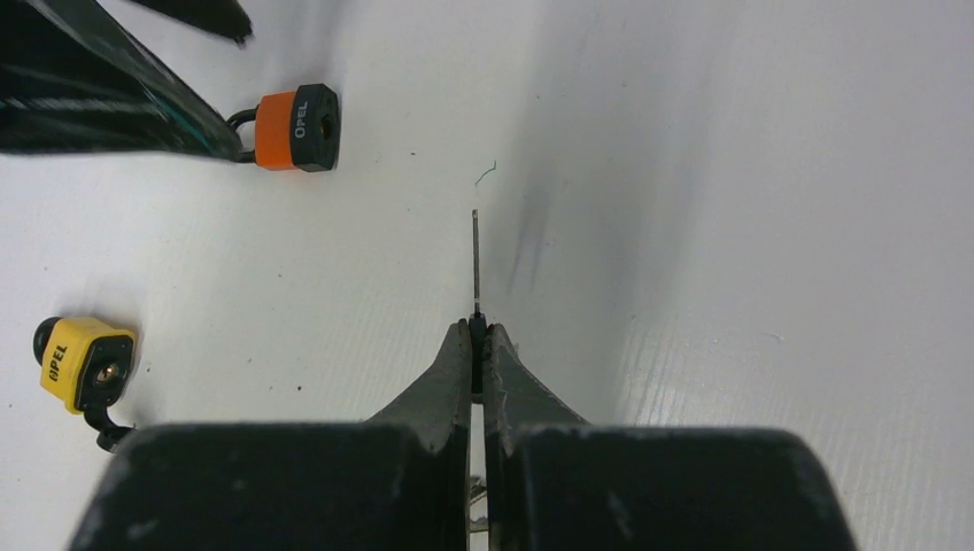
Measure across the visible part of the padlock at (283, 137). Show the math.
Real size ~ 4.2 cm
Endpoints: (283, 93), (283, 169)
Size in the image = 169 - 93 = 76 px
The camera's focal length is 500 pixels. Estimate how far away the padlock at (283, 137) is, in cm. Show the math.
Depth = focal length * real size / size in the image = 500 * 4.2 / 76 = 27.6 cm
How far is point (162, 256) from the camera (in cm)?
30.3
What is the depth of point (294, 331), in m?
0.280
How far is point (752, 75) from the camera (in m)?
0.242
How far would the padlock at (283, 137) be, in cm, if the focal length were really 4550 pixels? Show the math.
Depth = focal length * real size / size in the image = 4550 * 4.2 / 76 = 251.4 cm
